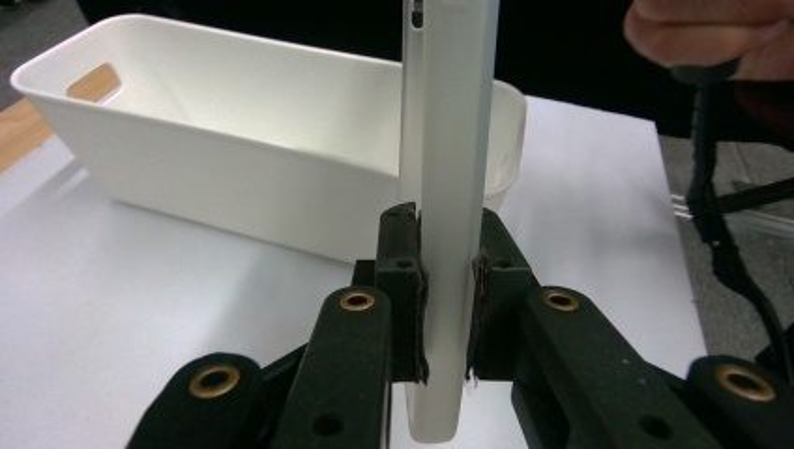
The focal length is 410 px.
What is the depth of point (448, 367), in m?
0.081
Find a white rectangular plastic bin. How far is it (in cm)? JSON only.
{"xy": [238, 137], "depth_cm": 19.8}
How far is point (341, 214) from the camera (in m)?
0.221
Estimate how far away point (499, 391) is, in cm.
22.0
